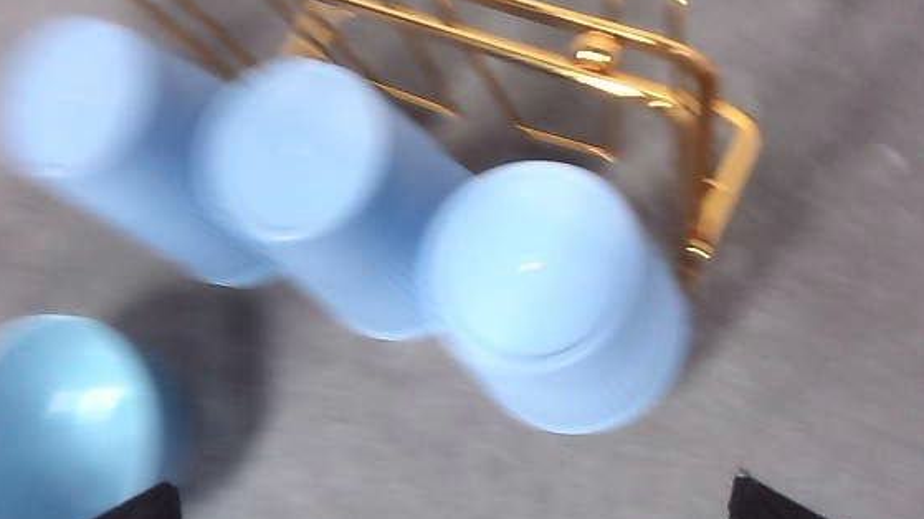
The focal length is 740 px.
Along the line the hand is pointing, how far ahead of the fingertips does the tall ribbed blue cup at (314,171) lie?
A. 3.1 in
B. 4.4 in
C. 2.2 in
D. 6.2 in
B

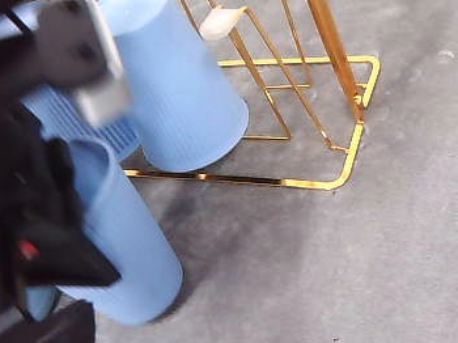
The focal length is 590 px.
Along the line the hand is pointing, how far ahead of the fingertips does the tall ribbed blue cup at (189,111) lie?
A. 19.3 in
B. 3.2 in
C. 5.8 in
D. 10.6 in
D

